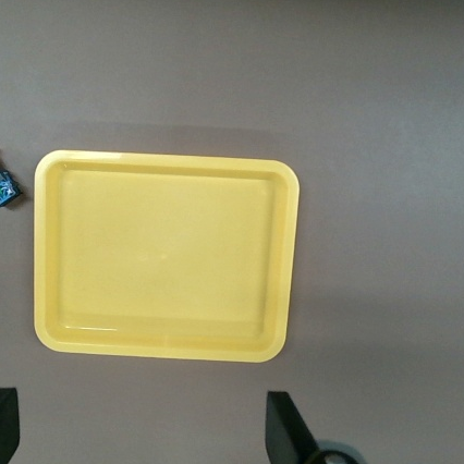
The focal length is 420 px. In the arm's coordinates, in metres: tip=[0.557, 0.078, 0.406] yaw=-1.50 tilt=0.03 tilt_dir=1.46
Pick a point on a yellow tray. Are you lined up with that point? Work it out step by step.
Yellow tray: pixel (166, 256)
Going straight down, the gripper lands at: (172, 258)
Gap right in the image: about -0.009 m
Gap up in the image: about 0.003 m
Image right, in the arm's axes = (cos(yaw), sin(yaw)) = (cos(-1.50), sin(-1.50)) = (0.071, -0.997)
Image up, in the arm's axes = (-sin(yaw), cos(yaw)) = (0.997, 0.071)
Move = gap right * image right + gap up * image up = -0.009 * (0.071, -0.997) + 0.003 * (0.997, 0.071) = (0.002, 0.009) m
New position = tip + move = (0.557, 0.078) + (0.002, 0.009) = (0.559, 0.087) m
Length of the move = sqrt(0.002^2 + 0.009^2) = 0.009 m
Lined up (within 0.02 m)? 0.009 < 0.02, so yes
